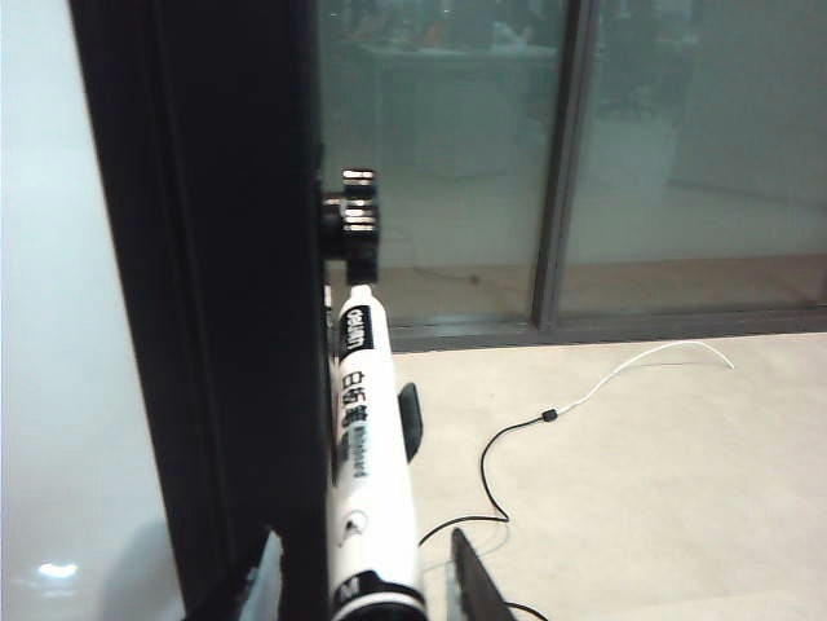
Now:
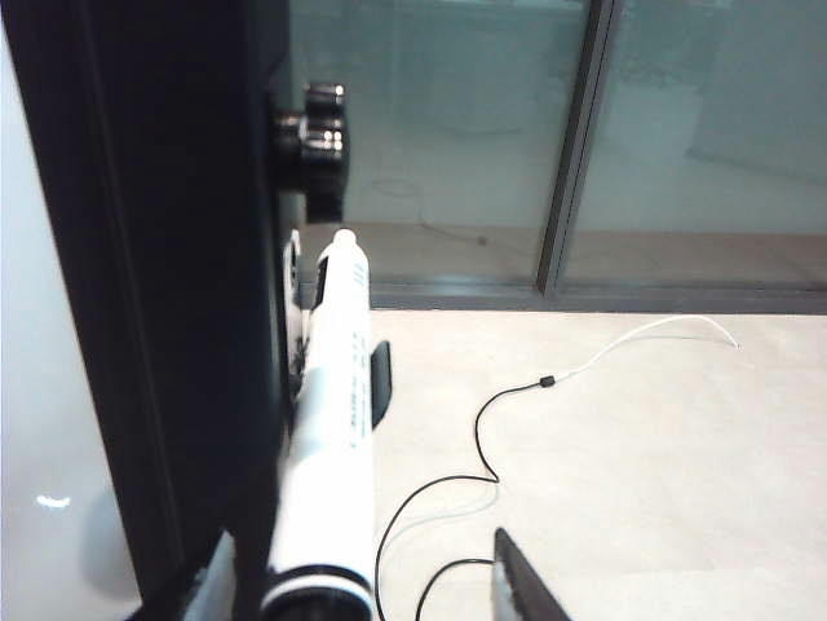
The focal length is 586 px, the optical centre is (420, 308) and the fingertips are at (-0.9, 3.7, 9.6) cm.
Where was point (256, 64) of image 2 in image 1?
[309, 158]
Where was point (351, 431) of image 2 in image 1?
[391, 466]
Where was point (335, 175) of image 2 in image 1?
[372, 244]
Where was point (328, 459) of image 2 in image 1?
[375, 492]
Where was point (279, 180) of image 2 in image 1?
[325, 251]
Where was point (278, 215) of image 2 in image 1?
[323, 280]
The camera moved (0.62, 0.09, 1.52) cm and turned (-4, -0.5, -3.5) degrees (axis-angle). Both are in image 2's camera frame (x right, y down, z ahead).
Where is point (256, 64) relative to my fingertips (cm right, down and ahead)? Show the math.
Same point in image 1: (309, 158)
Lens distortion: small
With the camera's turn undone = (309, 158) rotated by (4, 0.5, 3.5) degrees = (323, 107)
Shift in x = 323 - 256 = 67 px
Pixels from centre = 323 - 420 = -97 px
Depth = (focal length · move right - pixels from centre · move ahead) / shift = (586 · 0.62 - (-97) · 1.52) / 67 = (363.32 - (-147.44)) / 67 = 510.76 / 67 = 7.6 cm
Right of the camera = (x - centre x) · depth / focal length = (256 - 420) · 7.6 / 586 = -2.1 cm
Down from the camera = (y - centre y) · depth / focal length = (64 - 308) · 7.6 / 586 = -3.2 cm
Offset = (right, down, depth) - fingertips = (-2.1, -3.2, 7.6) - (-0.9, 3.7, 9.6) = (-1.2, -6.9, -2.0) cm
Between the fingers? no
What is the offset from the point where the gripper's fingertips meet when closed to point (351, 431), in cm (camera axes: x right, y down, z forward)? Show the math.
Same point in image 1: (391, 466)
Lens distortion: small
With the camera's turn undone = (391, 466) rotated by (4, 0.5, 3.5) degrees = (388, 421)
Shift in x = 388 - 351 = 37 px
Pixels from centre = 388 - 420 = -32 px
Depth = (focal length · move right - pixels from centre · move ahead) / shift = (586 · 0.62 - (-32) · 1.52) / 37 = (363.32 - (-48.64)) / 37 = 411.96 / 37 = 11.1 cm
Right of the camera = (x - centre x) · depth / focal length = (351 - 420) · 11.1 / 586 = -1.3 cm
Down from the camera = (y - centre y) · depth / focal length = (431 - 308) · 11.1 / 586 = 2.3 cm
Offset = (right, down, depth) - fingertips = (-1.3, 2.3, 11.1) - (-0.9, 3.7, 9.6) = (-0.4, -1.4, 1.5) cm
Between the fingers? no
